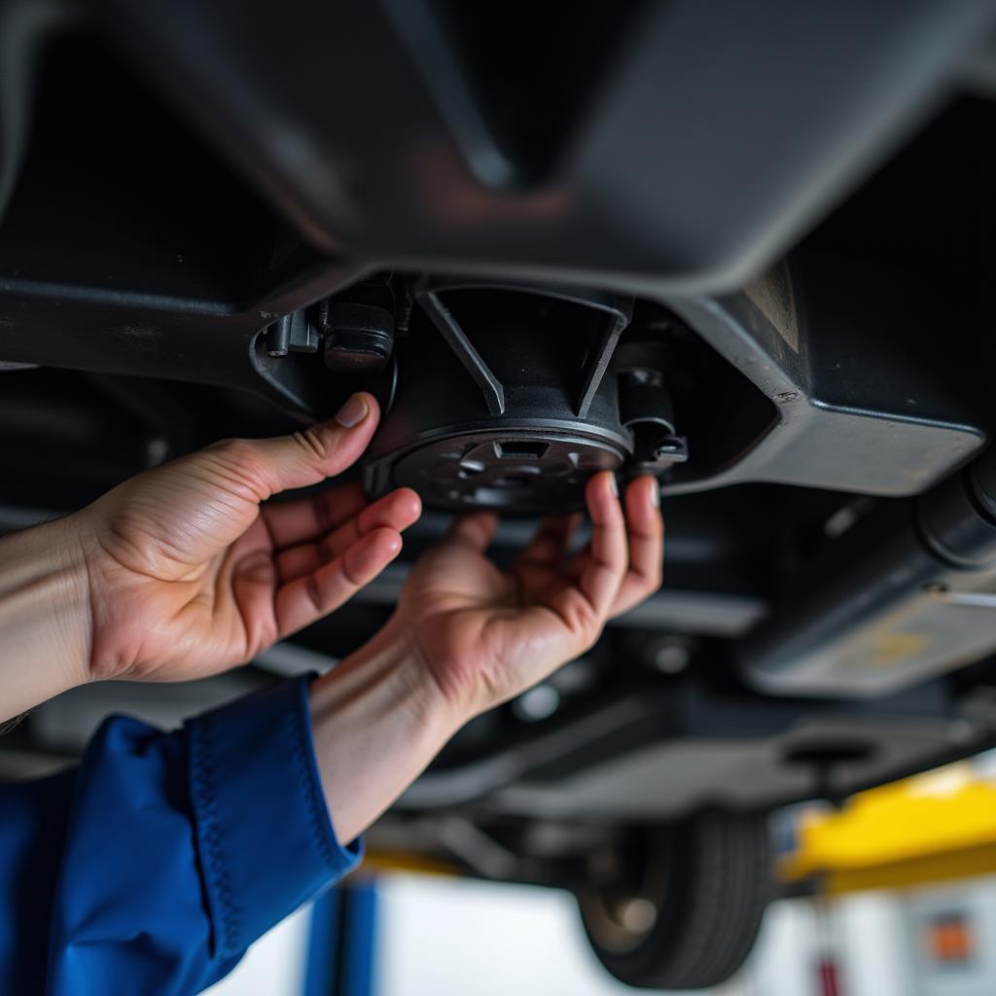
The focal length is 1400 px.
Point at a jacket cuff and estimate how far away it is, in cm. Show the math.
Pixel: (260, 814)
Endpoints: (258, 693), (262, 934)
Apparent span = √((262 - 258)² + (934 - 693)²) = 241 px
Real span ≈ 12.0 cm
Depth = focal length × real span / apparent span = 1400 × 12.0 / 241 = 69.7 cm
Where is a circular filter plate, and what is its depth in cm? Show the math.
Pixel: (505, 470)
Endpoints: (391, 474), (621, 464)
Apparent span = √((621 - 391)² + (474 - 464)²) = 230 px
Real span ≈ 10.3 cm
Depth = focal length × real span / apparent span = 1400 × 10.3 / 230 = 62.7 cm
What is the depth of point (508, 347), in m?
0.575
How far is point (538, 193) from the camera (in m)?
0.435
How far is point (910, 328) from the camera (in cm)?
61.0
